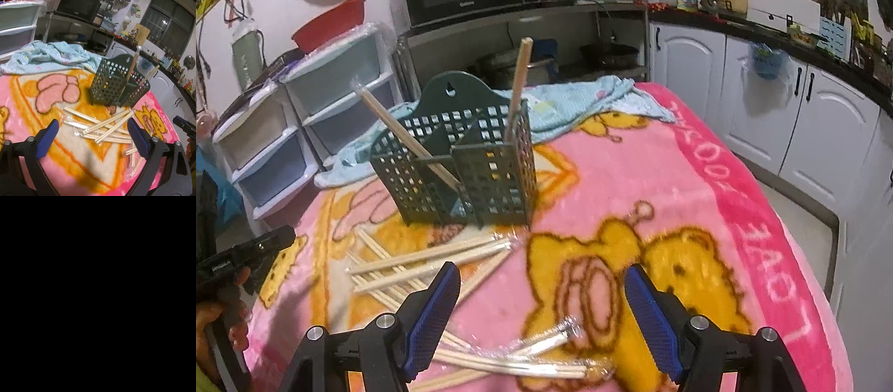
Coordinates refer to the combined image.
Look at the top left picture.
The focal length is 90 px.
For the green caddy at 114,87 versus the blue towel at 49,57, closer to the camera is the green caddy.
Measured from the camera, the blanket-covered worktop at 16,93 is 0.18 m away.
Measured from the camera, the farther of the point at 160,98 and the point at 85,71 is the point at 160,98.
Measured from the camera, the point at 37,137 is 0.07 m away.
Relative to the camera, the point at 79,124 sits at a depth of 0.21 m.
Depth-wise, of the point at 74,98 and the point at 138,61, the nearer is the point at 74,98.
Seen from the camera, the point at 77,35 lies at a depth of 0.80 m.
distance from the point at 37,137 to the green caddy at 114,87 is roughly 0.21 m
